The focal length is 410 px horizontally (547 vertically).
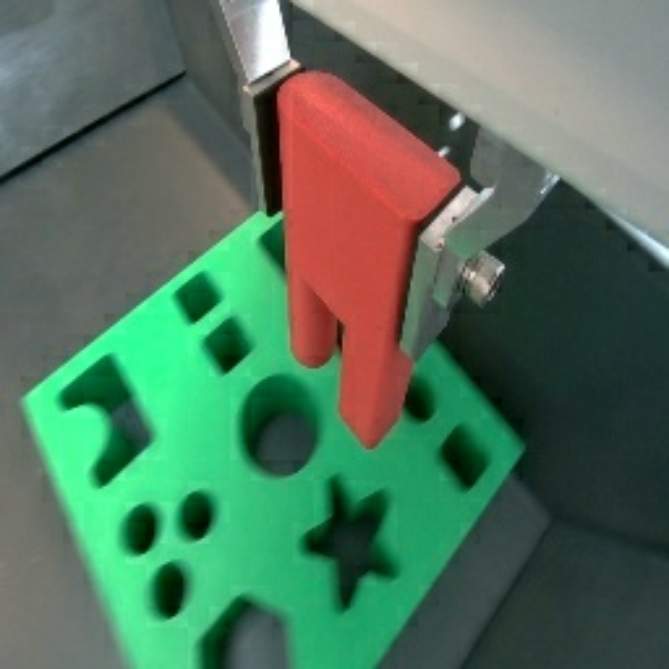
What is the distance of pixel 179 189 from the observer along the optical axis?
39.9cm

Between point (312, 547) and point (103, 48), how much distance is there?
1.411 ft

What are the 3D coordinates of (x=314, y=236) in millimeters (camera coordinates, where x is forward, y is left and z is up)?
(141, 4, 25)

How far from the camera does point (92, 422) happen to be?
0.255 metres

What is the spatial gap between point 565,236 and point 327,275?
158 millimetres

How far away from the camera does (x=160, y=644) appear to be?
0.212 m

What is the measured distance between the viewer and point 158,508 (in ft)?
0.779

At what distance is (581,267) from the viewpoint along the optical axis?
0.737ft

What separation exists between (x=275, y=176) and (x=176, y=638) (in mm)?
186

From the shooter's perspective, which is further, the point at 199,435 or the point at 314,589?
the point at 199,435

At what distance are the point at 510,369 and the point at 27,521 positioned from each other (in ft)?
1.120

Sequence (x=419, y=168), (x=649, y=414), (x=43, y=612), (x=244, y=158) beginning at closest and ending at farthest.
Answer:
1. (x=419, y=168)
2. (x=649, y=414)
3. (x=43, y=612)
4. (x=244, y=158)

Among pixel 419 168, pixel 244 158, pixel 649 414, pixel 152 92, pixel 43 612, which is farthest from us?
pixel 152 92

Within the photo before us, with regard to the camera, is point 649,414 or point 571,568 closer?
point 649,414

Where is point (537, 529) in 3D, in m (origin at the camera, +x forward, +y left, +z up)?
(0.289, -0.150, -0.104)

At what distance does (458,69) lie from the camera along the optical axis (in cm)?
7.0

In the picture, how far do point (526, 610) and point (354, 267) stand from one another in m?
0.226

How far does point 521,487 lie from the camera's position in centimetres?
29.9

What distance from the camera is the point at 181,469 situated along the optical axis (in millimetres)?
246

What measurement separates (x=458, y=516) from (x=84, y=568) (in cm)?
24.3

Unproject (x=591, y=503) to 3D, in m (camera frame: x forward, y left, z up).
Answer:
(0.263, -0.173, -0.082)

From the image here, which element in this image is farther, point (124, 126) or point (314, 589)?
point (124, 126)

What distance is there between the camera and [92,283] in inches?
13.91
